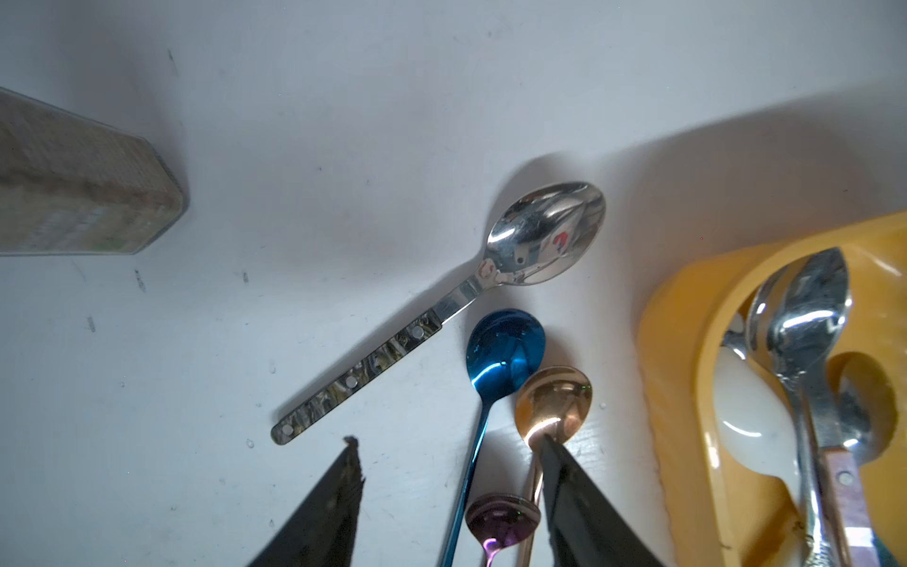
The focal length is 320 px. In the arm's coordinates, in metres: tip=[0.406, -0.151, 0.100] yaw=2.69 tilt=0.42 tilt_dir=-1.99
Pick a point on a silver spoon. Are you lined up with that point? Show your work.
Silver spoon: at (543, 233)
Where the gripper would land: (454, 364)
Gap right in the picture ≈ 0.044 m
Gap up in the picture ≈ 0.068 m
Picture right, in the arm's axes = (cos(yaw), sin(yaw)) = (cos(2.69), sin(2.69)) = (-0.900, 0.436)
Picture up, in the arm's axes = (-sin(yaw), cos(yaw)) = (-0.436, -0.900)
Move = gap right × picture right + gap up × picture up = 0.044 × (-0.900, 0.436) + 0.068 × (-0.436, -0.900) = (-0.069, -0.042) m
Goal = tip + move = (0.406, -0.151) + (-0.069, -0.042) = (0.337, -0.193) m
Distance to move = √((-0.069)² + (-0.042)²) = 0.081 m
Lined up (within 0.02 m)? 0.081 ≥ 0.02, so no
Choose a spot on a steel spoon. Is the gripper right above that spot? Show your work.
Steel spoon: at (555, 392)
Where the gripper would land: (454, 364)
Gap right in the picture ≈ 0.051 m
Gap up in the picture ≈ -0.006 m
Picture right, in the arm's axes = (cos(yaw), sin(yaw)) = (cos(2.69), sin(2.69)) = (-0.900, 0.436)
Picture up, in the arm's axes = (-sin(yaw), cos(yaw)) = (-0.436, -0.900)
Move = gap right × picture right + gap up × picture up = 0.051 × (-0.900, 0.436) + (-0.006) × (-0.436, -0.900) = (-0.043, 0.028) m
Goal = tip + move = (0.406, -0.151) + (-0.043, 0.028) = (0.363, -0.123) m
Distance to move = √((-0.043)² + 0.028²) = 0.051 m
Lined up (within 0.02 m)? 0.051 ≥ 0.02, so no
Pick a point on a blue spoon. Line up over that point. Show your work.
Blue spoon: at (505, 349)
Where the gripper would land: (454, 364)
Gap right in the picture ≈ 0.025 m
Gap up in the picture ≈ 0.014 m
Picture right, in the arm's axes = (cos(yaw), sin(yaw)) = (cos(2.69), sin(2.69)) = (-0.900, 0.436)
Picture up, in the arm's axes = (-sin(yaw), cos(yaw)) = (-0.436, -0.900)
Move = gap right × picture right + gap up × picture up = 0.025 × (-0.900, 0.436) + 0.014 × (-0.436, -0.900) = (-0.029, -0.002) m
Goal = tip + move = (0.406, -0.151) + (-0.029, -0.002) = (0.377, -0.153) m
Distance to move = √((-0.029)² + (-0.002)²) = 0.029 m
Lined up already (within 0.02 m)? 0.029 ≥ 0.02, so no
